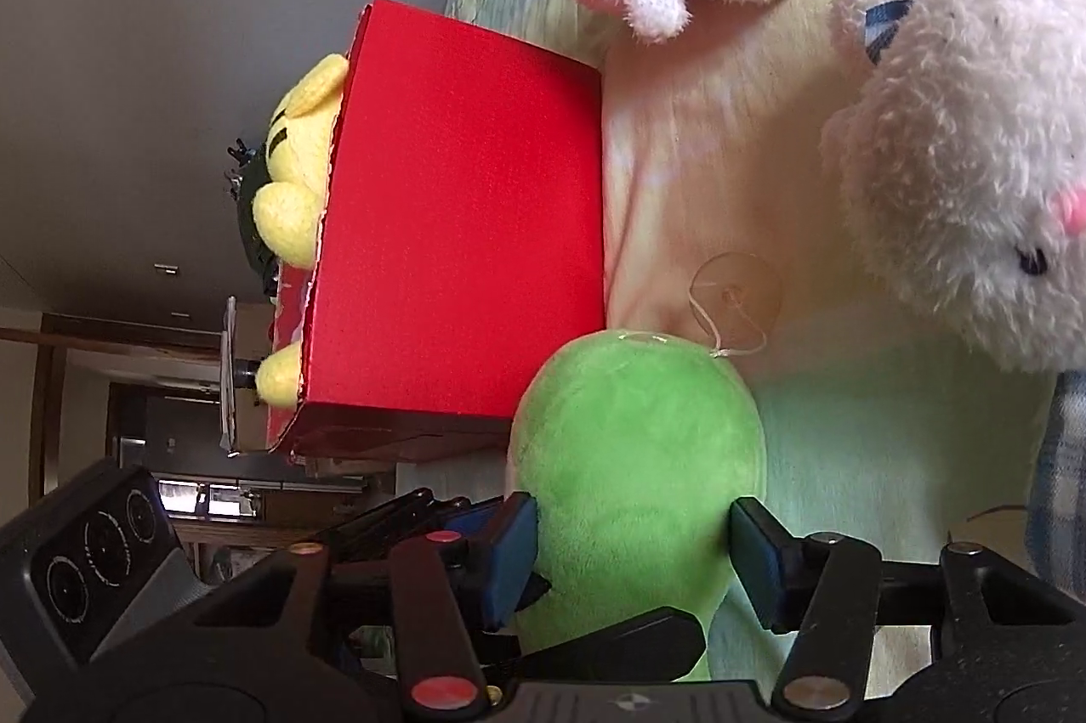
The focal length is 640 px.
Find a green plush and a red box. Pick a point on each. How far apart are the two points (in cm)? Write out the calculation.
Green plush: at (636, 437), depth ≈ 13.3 cm
Red box: at (457, 268), depth ≈ 24.7 cm
Difference in the image plane ≈ 8.9 cm
Depth difference = 24.7 − 13.3 = 11.4 cm
Straight-line distance = √(difference in the image plane² + depth difference²) = √(8.9² + 11.4²) = 14.5 cm
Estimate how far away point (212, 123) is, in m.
0.932
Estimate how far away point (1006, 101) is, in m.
0.070
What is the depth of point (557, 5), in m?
0.381
